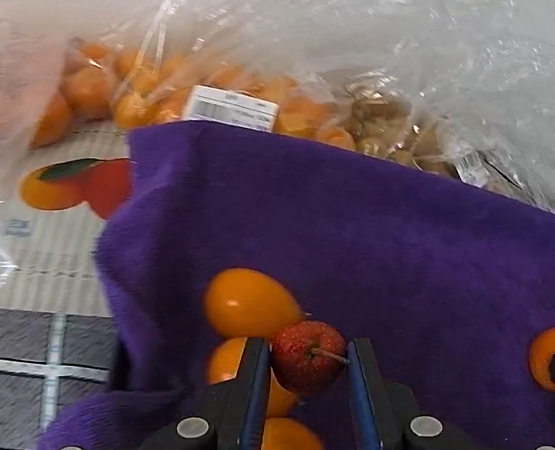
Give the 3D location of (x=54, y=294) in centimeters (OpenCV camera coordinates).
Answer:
(-10.6, 3.1, 17.1)

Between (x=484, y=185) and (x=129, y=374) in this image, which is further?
(x=484, y=185)

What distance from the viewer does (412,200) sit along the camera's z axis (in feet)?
0.788

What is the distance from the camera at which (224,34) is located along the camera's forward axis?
25.4 cm

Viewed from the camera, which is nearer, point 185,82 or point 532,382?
point 532,382

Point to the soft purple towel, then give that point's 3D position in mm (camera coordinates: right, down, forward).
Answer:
[413,250], at (82, 15, 236)

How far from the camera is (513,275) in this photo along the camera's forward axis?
241 mm

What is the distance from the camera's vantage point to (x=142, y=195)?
0.594 ft

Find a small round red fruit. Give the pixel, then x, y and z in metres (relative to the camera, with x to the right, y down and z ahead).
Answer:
(309, 358), at (0.009, 0.038, 0.113)

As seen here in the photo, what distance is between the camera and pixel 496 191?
0.877ft

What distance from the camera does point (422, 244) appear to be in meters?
0.241

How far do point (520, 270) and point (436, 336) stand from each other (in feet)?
0.332

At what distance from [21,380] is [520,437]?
240 mm

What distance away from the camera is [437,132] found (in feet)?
0.877

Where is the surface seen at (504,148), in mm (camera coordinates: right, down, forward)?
(171, -61, 272)

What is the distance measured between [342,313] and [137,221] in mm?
106

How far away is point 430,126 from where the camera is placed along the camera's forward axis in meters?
0.270

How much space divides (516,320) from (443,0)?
24.2 centimetres
